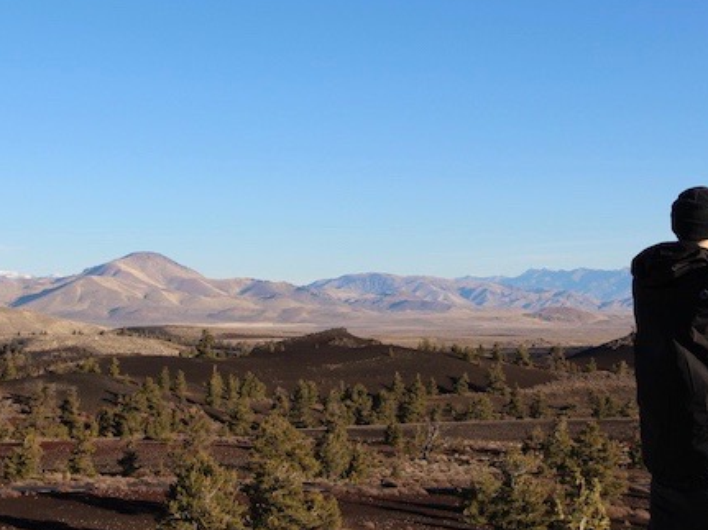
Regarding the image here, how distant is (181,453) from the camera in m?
52.7

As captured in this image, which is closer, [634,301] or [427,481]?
[634,301]

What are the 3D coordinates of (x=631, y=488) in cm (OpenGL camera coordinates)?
(1530, -1231, -5272)

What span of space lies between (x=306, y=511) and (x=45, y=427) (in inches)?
1624

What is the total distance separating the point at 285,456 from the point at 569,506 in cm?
1552

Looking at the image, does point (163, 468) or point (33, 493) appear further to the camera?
point (163, 468)

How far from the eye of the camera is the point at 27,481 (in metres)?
50.4

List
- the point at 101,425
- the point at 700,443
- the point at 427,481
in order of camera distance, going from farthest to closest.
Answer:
1. the point at 101,425
2. the point at 427,481
3. the point at 700,443

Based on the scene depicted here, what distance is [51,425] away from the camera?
73.3 metres

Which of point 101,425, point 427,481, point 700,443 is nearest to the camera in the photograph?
point 700,443

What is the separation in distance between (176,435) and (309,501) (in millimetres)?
36642

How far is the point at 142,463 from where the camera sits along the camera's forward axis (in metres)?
58.3

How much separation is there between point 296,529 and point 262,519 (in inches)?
60.1

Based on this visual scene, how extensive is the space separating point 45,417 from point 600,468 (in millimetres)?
44275

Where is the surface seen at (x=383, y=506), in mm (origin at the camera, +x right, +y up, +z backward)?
(1387, -11250, -45038)

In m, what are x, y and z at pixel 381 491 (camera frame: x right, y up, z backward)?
(1.43, -11.50, -49.04)

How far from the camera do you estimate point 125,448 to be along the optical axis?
61.8 metres

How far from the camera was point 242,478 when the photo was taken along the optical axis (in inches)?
2054

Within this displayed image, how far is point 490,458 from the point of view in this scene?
64.1 metres

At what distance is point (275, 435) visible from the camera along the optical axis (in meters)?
50.8

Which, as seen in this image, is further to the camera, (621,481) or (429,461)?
(429,461)

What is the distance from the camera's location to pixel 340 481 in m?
51.4

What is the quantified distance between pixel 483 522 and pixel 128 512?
1494 cm
